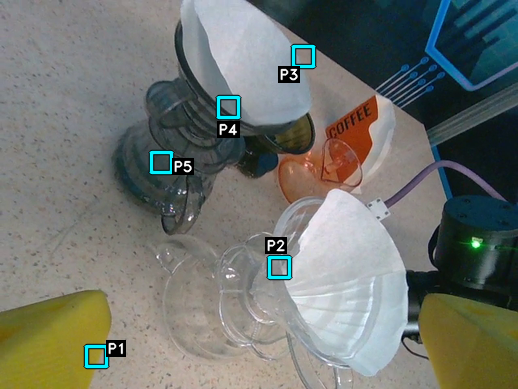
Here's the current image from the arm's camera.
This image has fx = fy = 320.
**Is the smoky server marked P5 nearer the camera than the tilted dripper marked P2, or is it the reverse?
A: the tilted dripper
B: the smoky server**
A

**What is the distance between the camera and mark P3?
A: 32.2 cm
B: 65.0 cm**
B

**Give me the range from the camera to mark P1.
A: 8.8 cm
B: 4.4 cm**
A

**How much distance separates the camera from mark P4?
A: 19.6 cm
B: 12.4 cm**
A

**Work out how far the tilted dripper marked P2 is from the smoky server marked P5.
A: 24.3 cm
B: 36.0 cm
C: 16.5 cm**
C

